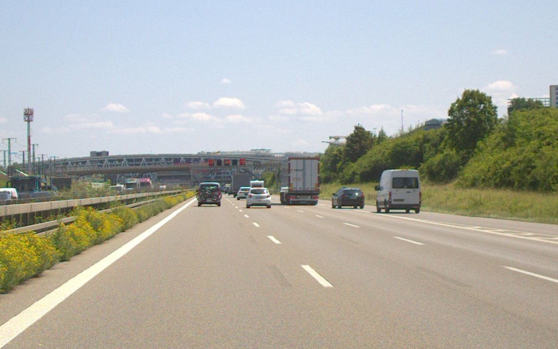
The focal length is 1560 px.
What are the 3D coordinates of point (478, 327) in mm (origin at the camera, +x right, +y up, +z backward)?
(2074, -1588, -16252)

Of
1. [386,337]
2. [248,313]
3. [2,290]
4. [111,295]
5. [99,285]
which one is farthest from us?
[99,285]

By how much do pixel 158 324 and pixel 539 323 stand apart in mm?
4140

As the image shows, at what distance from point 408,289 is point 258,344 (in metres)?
7.85

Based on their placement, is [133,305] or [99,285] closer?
[133,305]

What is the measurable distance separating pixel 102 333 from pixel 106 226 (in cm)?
2389

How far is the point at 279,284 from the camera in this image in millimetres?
22938

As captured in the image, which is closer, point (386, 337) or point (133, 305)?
point (386, 337)

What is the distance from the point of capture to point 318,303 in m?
19.4

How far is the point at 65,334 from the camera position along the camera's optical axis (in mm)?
15330

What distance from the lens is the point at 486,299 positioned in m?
20.0

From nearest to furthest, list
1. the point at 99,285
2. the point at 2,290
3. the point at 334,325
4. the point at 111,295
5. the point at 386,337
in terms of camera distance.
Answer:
the point at 386,337, the point at 334,325, the point at 2,290, the point at 111,295, the point at 99,285

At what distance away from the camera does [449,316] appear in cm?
1763

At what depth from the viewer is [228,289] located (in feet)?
71.5

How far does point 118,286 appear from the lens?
2235 cm

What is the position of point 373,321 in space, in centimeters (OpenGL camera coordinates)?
(104, -159, -1696)

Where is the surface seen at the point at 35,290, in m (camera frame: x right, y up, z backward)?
(-3.33, -1.57, -21.17)

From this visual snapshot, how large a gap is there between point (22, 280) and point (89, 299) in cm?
230

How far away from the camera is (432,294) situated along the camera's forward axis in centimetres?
2103

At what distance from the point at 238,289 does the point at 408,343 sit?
7.38 meters

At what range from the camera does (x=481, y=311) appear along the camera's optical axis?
724 inches

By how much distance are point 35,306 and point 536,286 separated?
8.16 m

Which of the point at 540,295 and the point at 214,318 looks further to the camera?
the point at 540,295
